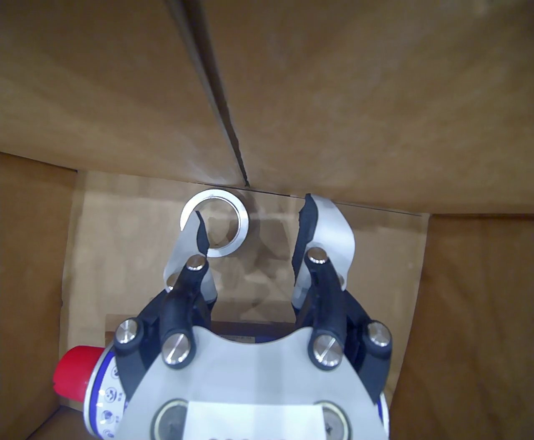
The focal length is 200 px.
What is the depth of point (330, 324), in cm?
6.1
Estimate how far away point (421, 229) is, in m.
0.15
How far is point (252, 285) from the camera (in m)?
0.15
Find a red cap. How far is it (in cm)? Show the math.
Pixel: (73, 371)
Opposite edges: (64, 397), (85, 346)
Size in pixels = sqrt((85 - 64)**2 + (397 - 346)**2) = 55 px
Actual size ~ 3.2 cm
Distance from the camera = focal length * actual size / size in pixels = 200 * 3.2 / 55 = 11.6 cm
